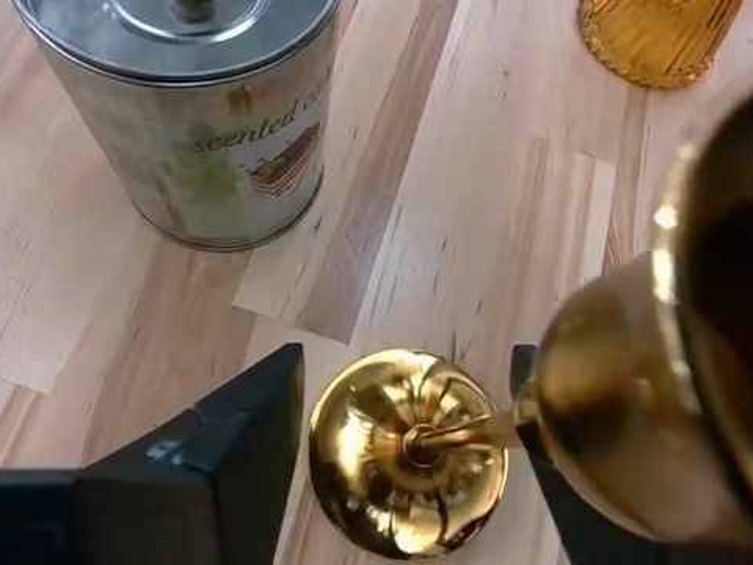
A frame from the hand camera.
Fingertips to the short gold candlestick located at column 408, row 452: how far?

Approximately 2.7 in

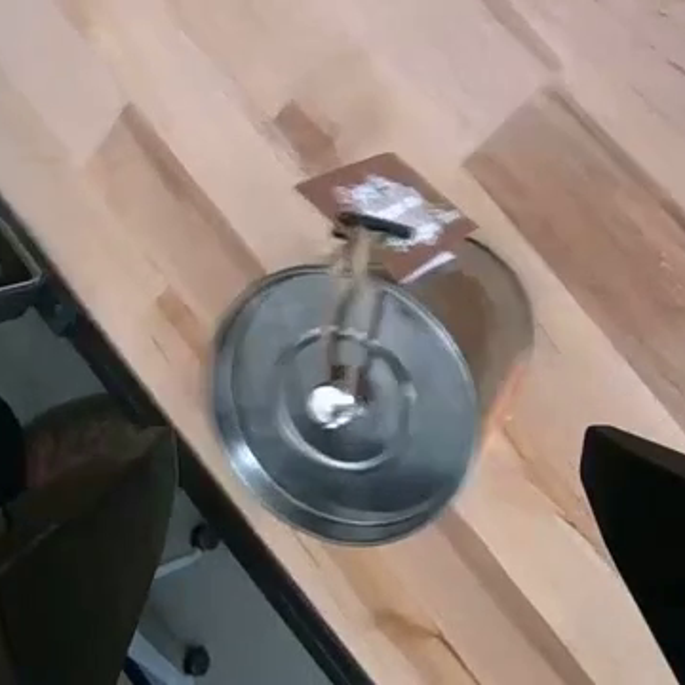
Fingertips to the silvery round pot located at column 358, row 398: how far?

Approximately 1.9 in

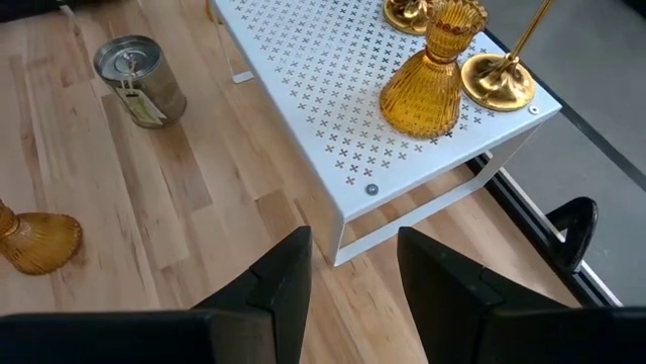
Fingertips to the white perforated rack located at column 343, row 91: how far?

Approximately 8.1 in

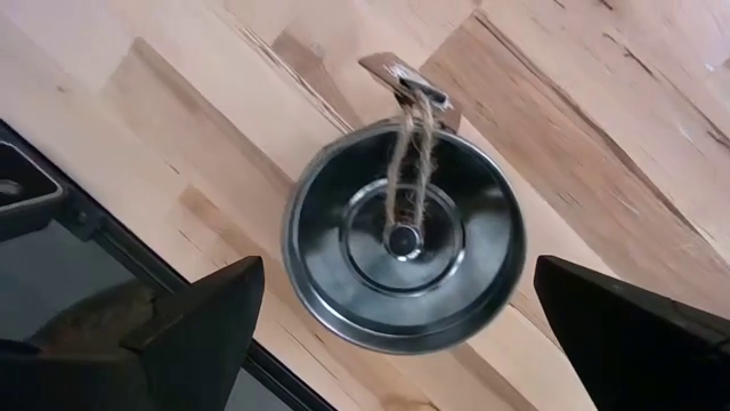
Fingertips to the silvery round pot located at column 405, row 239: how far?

Approximately 0.5 in

